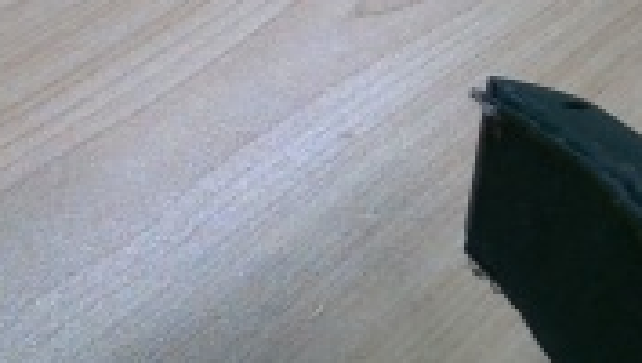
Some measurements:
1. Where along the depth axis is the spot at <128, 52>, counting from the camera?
I'd estimate 0.158 metres.
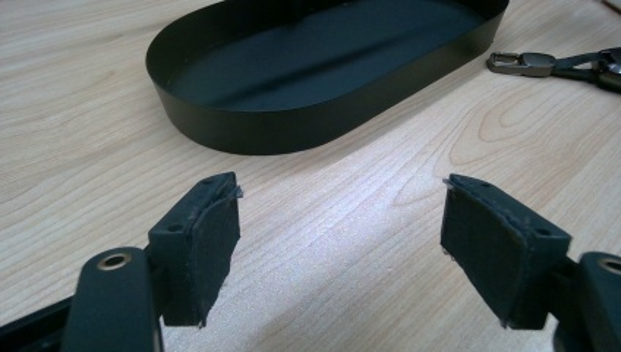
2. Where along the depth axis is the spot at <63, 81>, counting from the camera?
I'd estimate 0.233 metres.
